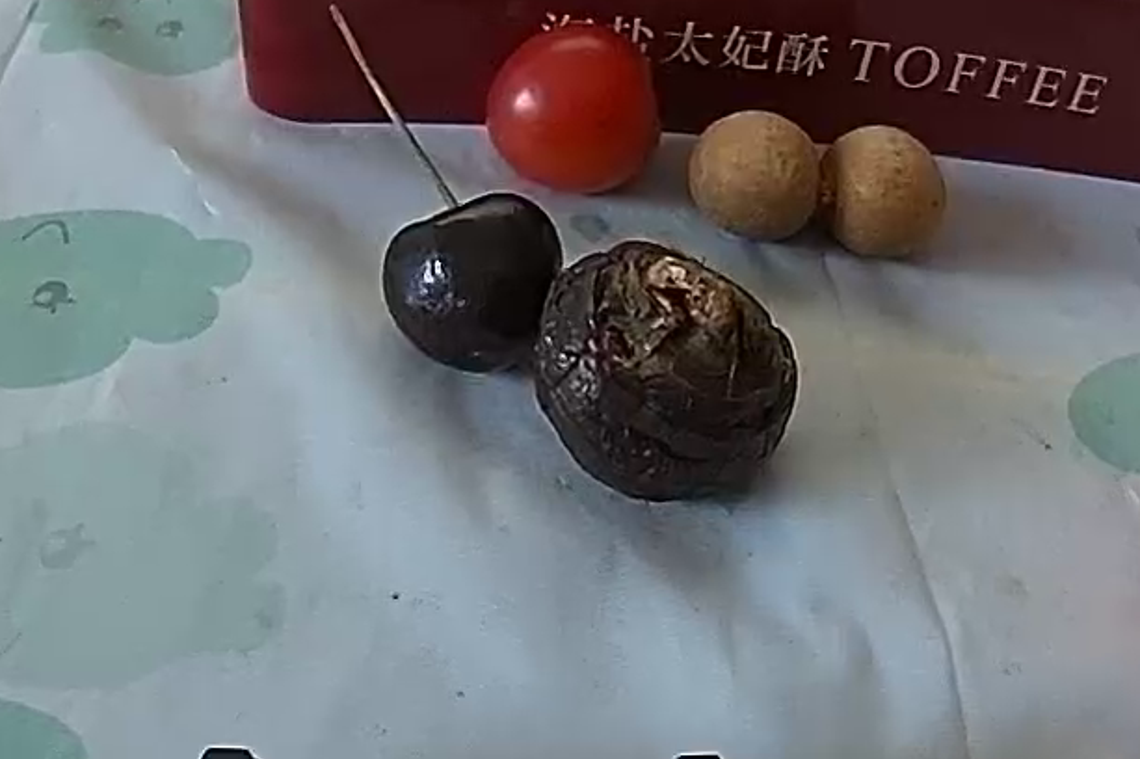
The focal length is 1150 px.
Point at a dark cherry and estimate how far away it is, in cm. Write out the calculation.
Position in the image: (465, 278)
Edge pixels: (438, 361), (494, 194)
Size in the image = √((494 − 438)² + (361 − 194)²) = 176 px
Actual size ≈ 2.6 cm
Depth = focal length × actual size / size in the image = 1150 × 2.6 / 176 = 17.0 cm
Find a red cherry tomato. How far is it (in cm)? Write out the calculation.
Position in the image: (573, 110)
Edge pixels: (486, 107), (659, 107)
Size in the image = 659 − 486 = 173 px
Actual size ≈ 3.0 cm
Depth = focal length × actual size / size in the image = 1150 × 3.0 / 173 = 19.9 cm
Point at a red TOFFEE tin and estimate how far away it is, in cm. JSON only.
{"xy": [750, 73], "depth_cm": 20.8}
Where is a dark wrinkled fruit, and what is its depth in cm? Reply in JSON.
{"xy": [666, 371], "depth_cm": 14.6}
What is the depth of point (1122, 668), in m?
0.14
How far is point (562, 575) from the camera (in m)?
0.15
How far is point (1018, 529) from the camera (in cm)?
16.0
